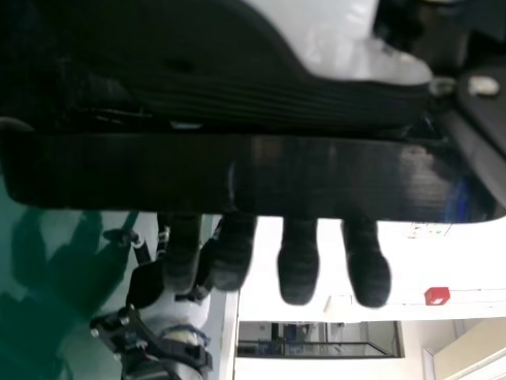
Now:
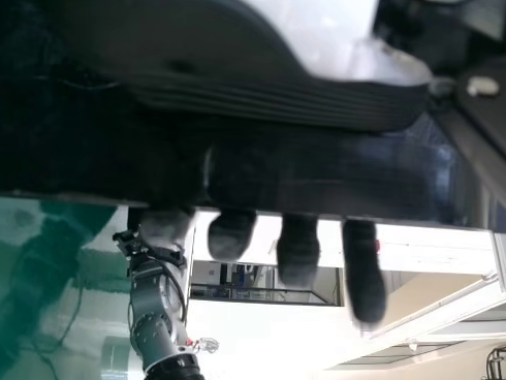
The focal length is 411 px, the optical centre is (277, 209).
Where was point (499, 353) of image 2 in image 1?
out of view
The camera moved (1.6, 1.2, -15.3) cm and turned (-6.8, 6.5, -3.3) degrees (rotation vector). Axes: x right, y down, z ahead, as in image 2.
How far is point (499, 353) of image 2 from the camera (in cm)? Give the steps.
Same point in image 1: out of view, so can't triangulate
Depth ≈ 380.2 cm
